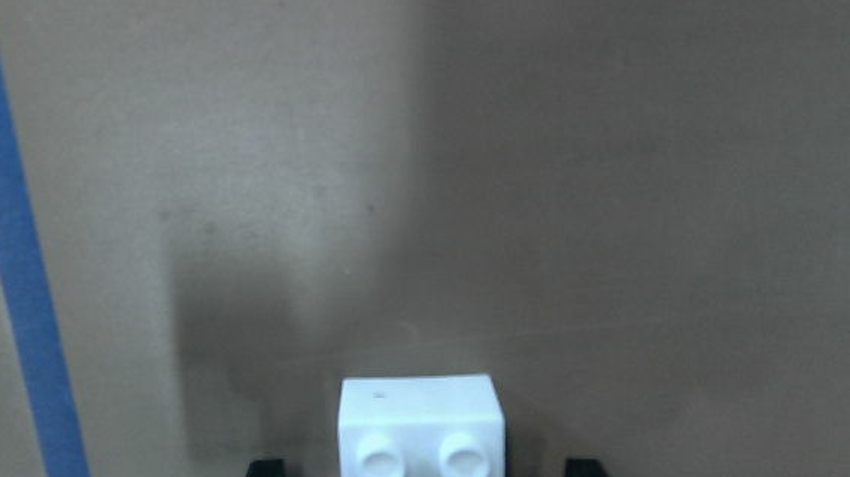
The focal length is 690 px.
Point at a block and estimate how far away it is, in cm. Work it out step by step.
Location: (421, 437)
Endpoints: (340, 472), (505, 466)
Apparent size = √((505 - 340)² + (472 - 466)²) = 165 px
Real size ≈ 3.3 cm
Depth = focal length · real size / apparent size = 690 · 3.3 / 165 = 13.8 cm
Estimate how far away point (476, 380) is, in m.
0.151
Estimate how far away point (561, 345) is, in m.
0.151
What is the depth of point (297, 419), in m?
0.157
